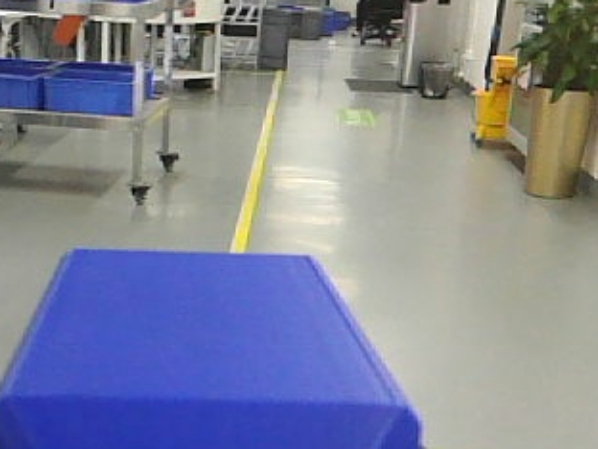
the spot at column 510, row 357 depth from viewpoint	2862 millimeters
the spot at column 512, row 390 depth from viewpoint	2638 millimeters
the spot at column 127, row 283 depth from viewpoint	134 millimeters
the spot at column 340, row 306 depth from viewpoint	135 millimeters
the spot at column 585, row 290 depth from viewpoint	3509 millimeters
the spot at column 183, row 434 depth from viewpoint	93 millimeters
